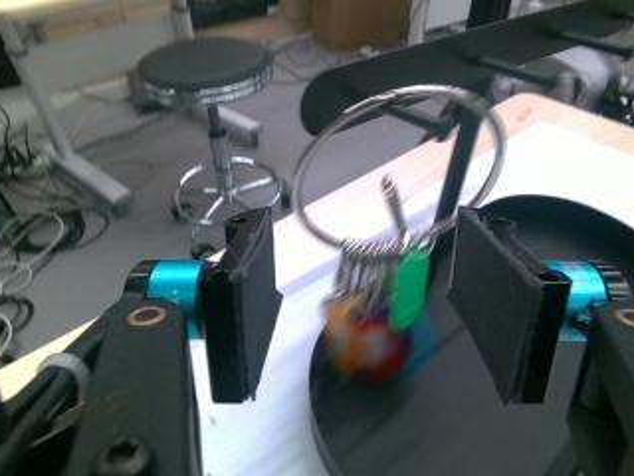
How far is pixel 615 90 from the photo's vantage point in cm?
165.5

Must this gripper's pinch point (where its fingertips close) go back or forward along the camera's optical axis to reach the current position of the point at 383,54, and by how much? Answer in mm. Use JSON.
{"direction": "forward", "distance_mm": 45}

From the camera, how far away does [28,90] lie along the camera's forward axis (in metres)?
1.34

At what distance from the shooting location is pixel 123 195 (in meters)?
1.36

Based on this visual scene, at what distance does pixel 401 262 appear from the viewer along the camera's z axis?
7.62 inches

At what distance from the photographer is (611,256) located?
339 mm

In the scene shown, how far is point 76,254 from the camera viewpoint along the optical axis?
1.25 metres

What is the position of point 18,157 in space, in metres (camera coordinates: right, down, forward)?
(-1.069, -0.288, 1.557)

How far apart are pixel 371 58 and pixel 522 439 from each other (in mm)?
224

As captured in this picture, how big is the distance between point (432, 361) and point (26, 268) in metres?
1.28

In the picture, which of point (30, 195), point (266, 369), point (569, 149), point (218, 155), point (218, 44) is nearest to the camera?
point (266, 369)

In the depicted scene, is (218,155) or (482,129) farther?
(218,155)

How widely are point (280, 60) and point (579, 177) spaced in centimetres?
211.6

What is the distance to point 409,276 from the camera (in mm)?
200

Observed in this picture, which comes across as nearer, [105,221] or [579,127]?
[579,127]

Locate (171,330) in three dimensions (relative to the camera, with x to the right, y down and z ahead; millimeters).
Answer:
(-23, 14, 68)

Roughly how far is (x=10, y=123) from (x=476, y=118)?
2.11m

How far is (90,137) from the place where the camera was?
1.74 meters

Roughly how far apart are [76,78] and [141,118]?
0.41m

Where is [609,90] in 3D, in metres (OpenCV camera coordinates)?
(1.159, -0.585, 1.663)

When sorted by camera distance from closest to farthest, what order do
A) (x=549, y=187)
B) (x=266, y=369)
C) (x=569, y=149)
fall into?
(x=266, y=369) < (x=549, y=187) < (x=569, y=149)

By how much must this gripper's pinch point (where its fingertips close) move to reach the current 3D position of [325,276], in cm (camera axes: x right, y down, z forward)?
(-0.5, 2.3, 22.9)

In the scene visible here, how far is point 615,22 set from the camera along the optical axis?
0.24 metres

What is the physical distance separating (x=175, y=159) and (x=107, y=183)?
286 millimetres

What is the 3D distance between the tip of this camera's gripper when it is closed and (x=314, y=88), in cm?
6.9

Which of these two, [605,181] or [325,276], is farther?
[605,181]

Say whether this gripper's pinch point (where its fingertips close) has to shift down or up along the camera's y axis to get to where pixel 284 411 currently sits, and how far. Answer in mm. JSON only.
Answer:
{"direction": "down", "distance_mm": 97}
